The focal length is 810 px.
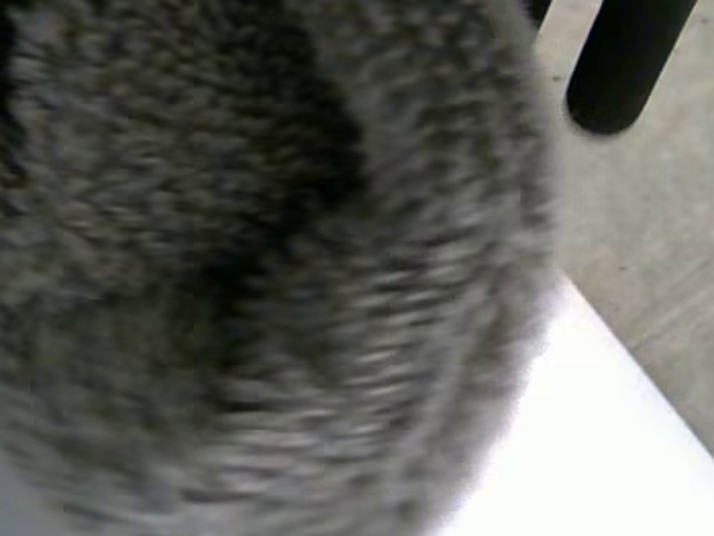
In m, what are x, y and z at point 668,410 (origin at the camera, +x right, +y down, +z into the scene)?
(0.219, 0.100, 0.589)

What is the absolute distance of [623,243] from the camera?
0.650 m

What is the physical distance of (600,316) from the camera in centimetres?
65.3

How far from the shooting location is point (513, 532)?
9.63 inches

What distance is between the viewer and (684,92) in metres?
0.637

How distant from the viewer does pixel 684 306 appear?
623mm

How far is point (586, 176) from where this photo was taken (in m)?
0.669

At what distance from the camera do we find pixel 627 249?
64.8 cm

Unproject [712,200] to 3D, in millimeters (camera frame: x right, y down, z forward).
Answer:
(269, -52, 619)

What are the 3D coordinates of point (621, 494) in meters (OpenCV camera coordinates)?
(0.110, 0.094, 0.350)

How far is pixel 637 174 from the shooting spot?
25.57 inches

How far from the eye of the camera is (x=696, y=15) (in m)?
0.637
